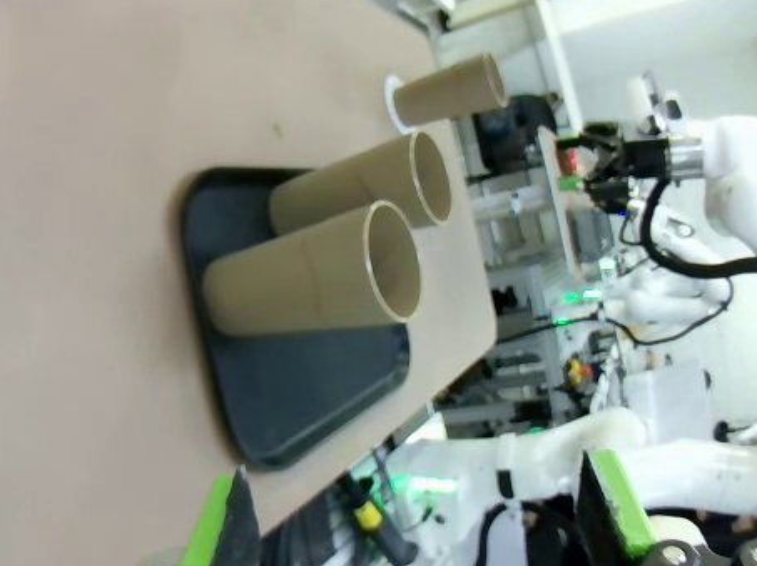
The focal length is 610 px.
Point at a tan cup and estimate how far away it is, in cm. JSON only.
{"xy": [345, 271], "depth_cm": 39.2}
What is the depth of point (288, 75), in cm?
64.8
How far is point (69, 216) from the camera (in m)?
0.37
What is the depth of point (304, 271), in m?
0.41
